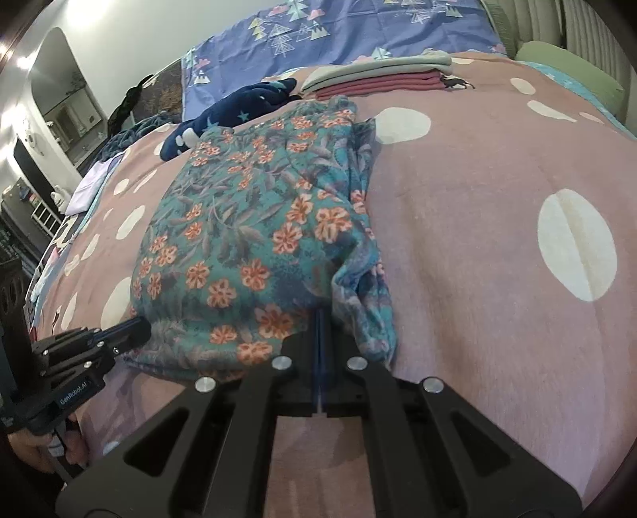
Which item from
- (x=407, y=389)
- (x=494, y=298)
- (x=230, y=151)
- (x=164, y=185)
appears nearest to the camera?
(x=407, y=389)

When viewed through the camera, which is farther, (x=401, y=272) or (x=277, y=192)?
(x=277, y=192)

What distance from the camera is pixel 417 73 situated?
9.45 inches

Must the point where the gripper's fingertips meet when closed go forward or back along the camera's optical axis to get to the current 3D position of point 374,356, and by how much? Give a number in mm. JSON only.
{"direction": "back", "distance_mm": 41}

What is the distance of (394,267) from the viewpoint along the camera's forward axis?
0.389 ft

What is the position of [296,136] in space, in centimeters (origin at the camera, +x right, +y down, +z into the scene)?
(-2.0, -10.2, 19.7)

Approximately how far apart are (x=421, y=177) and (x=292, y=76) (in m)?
0.646

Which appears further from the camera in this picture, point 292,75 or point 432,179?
point 292,75

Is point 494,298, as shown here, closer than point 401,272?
Yes

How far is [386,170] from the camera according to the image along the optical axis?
0.159m

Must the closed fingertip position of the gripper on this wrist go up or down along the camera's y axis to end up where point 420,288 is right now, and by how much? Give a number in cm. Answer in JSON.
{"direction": "up", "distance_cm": 2.0}

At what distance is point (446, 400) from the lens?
55 mm

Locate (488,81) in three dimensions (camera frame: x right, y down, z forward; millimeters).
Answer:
(379, -384, 342)

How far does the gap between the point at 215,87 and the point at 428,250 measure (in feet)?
3.923

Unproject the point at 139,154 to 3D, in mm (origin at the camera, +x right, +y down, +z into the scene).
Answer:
(-635, -344, 633)

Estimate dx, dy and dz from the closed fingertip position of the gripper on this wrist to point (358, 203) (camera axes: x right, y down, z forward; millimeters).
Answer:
(21, -65, 6)

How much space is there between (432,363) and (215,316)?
0.356 ft

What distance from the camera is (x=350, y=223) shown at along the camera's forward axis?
11.4 cm

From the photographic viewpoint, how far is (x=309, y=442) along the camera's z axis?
0.282 feet

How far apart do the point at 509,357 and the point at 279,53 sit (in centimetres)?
113.8

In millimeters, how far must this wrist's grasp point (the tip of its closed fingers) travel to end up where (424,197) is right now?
94

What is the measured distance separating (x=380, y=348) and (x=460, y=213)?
8.6cm

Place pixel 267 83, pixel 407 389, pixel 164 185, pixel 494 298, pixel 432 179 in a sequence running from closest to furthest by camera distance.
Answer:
pixel 407 389 < pixel 494 298 < pixel 432 179 < pixel 164 185 < pixel 267 83

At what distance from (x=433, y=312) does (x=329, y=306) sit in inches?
1.87

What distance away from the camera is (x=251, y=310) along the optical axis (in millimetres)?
114

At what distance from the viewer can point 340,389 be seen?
0.225ft

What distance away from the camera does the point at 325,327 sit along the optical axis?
0.097 metres
